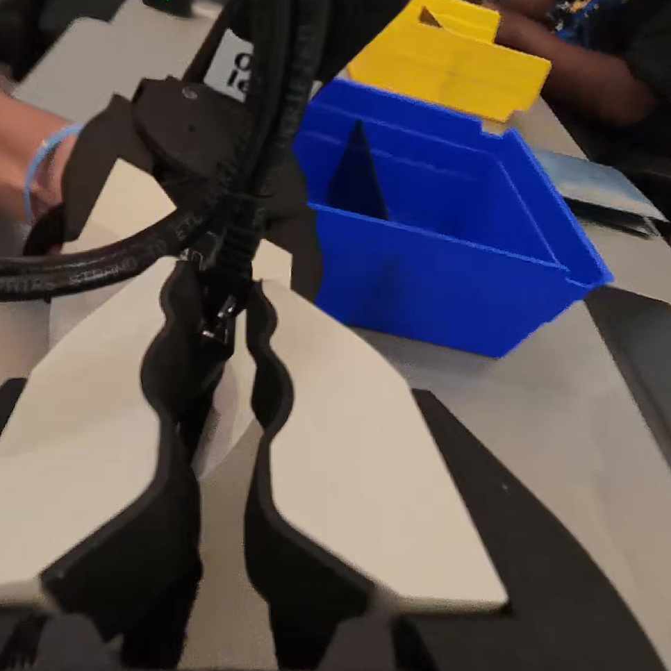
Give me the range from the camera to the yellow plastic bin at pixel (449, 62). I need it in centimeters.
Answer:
around 86.0 centimeters
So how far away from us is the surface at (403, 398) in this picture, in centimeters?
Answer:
around 9.6 centimeters
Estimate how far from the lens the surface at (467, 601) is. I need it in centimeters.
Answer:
around 6.7 centimeters
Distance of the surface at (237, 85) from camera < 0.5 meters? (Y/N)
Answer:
Y
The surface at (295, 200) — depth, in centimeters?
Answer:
around 21.3 centimeters
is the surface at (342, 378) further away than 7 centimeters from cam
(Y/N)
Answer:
Y
